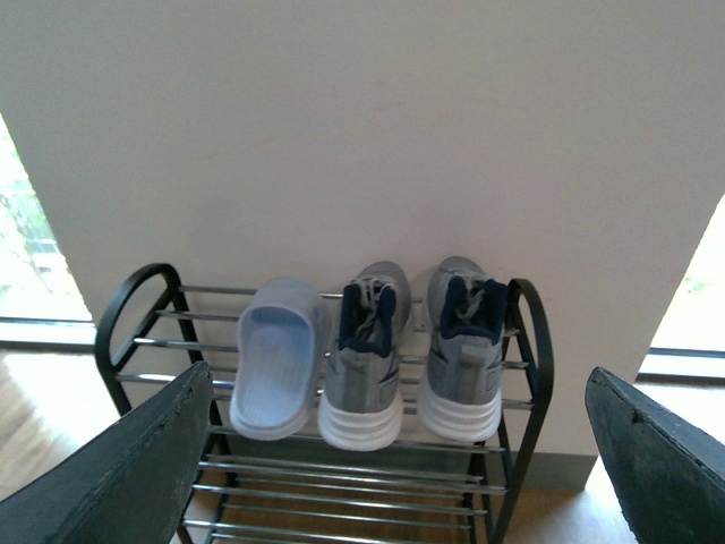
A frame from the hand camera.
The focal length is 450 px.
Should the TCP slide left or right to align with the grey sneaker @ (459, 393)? The answer is right.
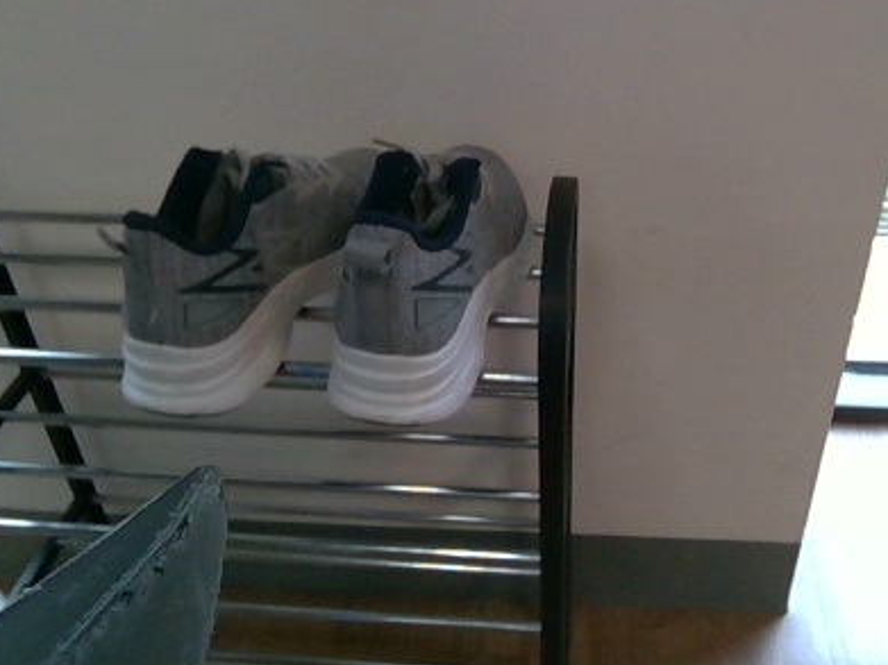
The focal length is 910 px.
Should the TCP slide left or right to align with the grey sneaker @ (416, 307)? The answer is left.
